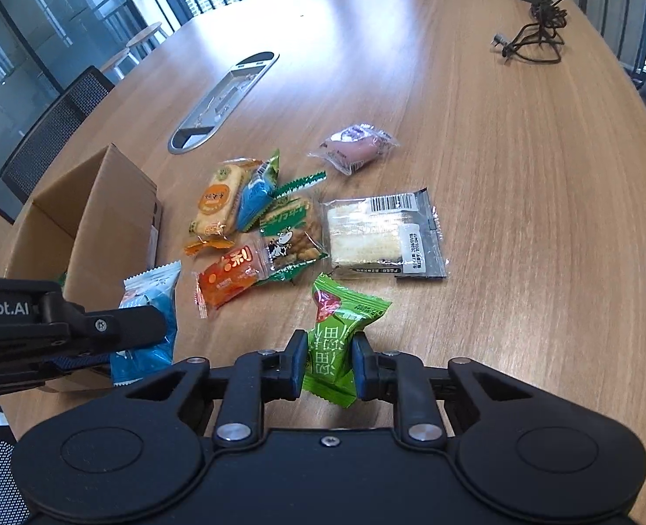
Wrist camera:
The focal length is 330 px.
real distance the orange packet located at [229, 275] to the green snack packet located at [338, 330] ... 11.9 centimetres
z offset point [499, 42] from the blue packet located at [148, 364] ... 17.3 centimetres
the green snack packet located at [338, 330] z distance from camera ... 13.7 centimetres
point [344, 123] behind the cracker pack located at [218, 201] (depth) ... 4.3 centimetres
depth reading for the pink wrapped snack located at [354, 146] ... 25.8 centimetres
